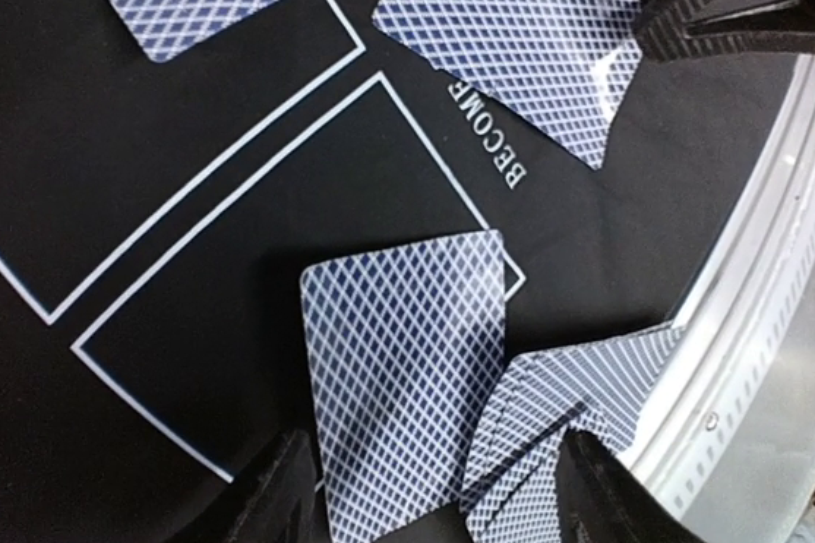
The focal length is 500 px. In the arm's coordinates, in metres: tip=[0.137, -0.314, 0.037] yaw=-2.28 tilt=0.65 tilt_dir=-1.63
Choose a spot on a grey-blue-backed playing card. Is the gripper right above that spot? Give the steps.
Grey-blue-backed playing card: pixel (403, 321)
Going straight down, the gripper lands at: (382, 407)
Offset right in the image ≈ 0.007 m
Offset up in the image ≈ 0.022 m
Image right, in the arm's axes = (cos(yaw), sin(yaw)) = (cos(-2.28), sin(-2.28)) = (-0.651, -0.759)
Image up, in the arm's axes = (-sin(yaw), cos(yaw)) = (0.759, -0.651)
Move = offset right × image right + offset up × image up = 0.007 × (-0.651, -0.759) + 0.022 × (0.759, -0.651) = (0.012, -0.020) m
Target = tip + move = (0.137, -0.314) + (0.012, -0.020) = (0.149, -0.334) m
Distance to move = √(0.012² + (-0.020)²) = 0.023 m
Lined up (within 0.02 m)? 0.023 ≥ 0.02, so no
